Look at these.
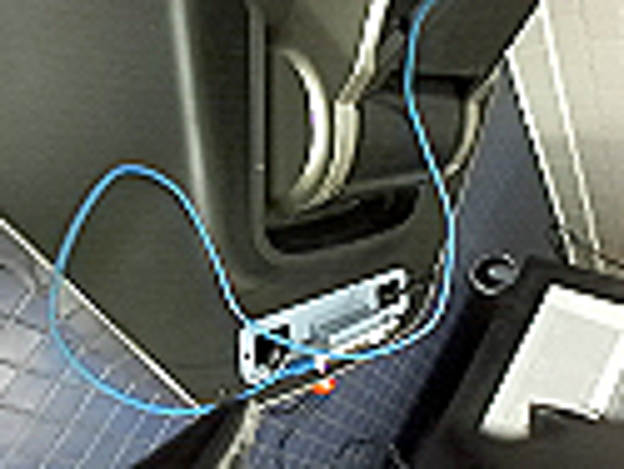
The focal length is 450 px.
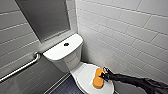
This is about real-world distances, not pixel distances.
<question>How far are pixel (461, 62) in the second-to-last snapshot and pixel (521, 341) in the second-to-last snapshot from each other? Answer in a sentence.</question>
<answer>From pixel (461, 62) in the second-to-last snapshot to pixel (521, 341) in the second-to-last snapshot it is 1028 mm.</answer>
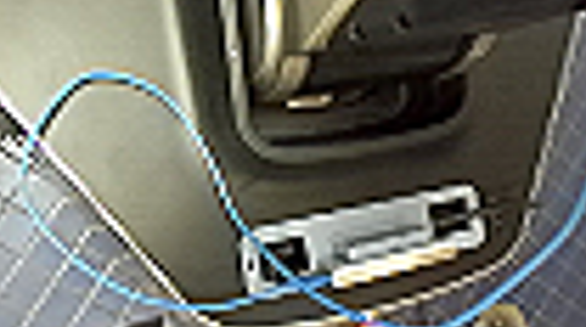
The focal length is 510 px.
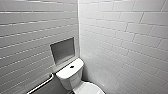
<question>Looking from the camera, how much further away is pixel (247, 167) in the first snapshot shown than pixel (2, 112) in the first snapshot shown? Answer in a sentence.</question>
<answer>Pixel (247, 167) in the first snapshot shown is farther from the camera than pixel (2, 112) in the first snapshot shown by 75 mm.</answer>
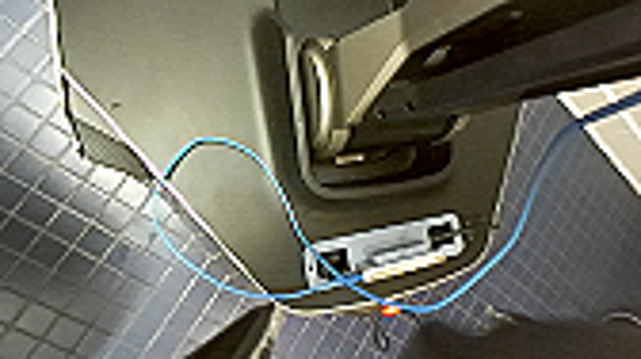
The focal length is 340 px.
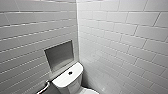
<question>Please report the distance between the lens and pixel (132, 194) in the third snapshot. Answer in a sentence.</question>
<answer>Looking through the camera, pixel (132, 194) in the third snapshot is about 357 mm away.</answer>
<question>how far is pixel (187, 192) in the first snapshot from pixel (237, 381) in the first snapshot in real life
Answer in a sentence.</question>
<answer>Taking depth into account, pixel (237, 381) in the first snapshot and pixel (187, 192) in the first snapshot are 167 mm apart.</answer>
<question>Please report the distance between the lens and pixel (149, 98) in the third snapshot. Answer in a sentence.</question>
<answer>Relative to the camera, pixel (149, 98) in the third snapshot sits at a depth of 366 mm.</answer>
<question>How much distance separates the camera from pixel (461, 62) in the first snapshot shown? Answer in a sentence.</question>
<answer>Looking through the camera, pixel (461, 62) in the first snapshot shown is about 323 mm away.</answer>
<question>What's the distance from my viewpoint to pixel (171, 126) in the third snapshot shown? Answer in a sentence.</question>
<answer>From the lens, pixel (171, 126) in the third snapshot shown is about 372 mm away.</answer>
